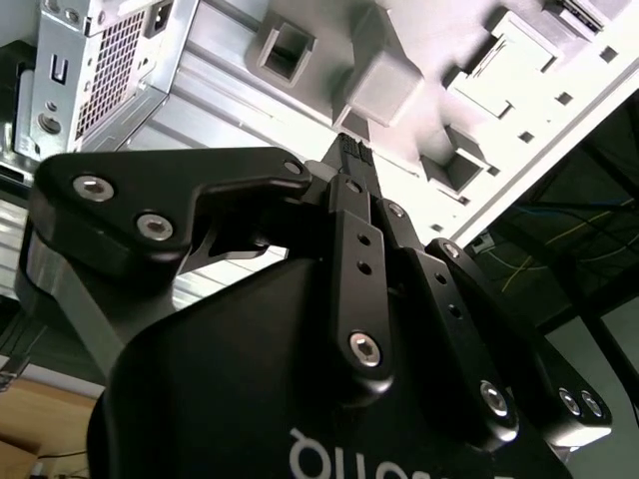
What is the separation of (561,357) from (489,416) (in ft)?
0.17

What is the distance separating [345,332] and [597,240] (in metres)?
1.71

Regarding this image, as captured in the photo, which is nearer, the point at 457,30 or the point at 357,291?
the point at 357,291

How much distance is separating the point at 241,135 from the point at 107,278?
0.30 m

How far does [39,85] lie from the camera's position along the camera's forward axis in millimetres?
158

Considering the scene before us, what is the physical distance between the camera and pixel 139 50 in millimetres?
254

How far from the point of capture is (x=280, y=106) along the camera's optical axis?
13.27 inches

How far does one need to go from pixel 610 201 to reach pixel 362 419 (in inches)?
62.68

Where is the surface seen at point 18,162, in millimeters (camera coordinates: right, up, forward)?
(-142, 36, 185)

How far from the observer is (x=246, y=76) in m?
0.32

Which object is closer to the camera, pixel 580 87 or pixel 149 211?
pixel 149 211

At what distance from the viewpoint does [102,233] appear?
0.228 feet

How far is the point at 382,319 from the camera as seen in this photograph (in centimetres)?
7.9

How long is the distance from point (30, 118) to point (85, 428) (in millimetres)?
1112

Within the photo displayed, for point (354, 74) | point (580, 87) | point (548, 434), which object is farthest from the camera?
point (580, 87)

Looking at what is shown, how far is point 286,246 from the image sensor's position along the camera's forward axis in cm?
12.0

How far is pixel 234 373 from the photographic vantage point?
0.206 ft

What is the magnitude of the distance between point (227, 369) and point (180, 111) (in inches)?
12.82

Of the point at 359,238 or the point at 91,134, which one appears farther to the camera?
the point at 91,134

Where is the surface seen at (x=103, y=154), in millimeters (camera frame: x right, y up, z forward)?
(-45, 18, 83)

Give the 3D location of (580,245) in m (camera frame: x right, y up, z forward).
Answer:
(0.979, -0.030, 1.458)

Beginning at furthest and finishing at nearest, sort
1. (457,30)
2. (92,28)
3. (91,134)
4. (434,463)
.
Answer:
(457,30)
(91,134)
(92,28)
(434,463)

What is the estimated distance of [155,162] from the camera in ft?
0.30
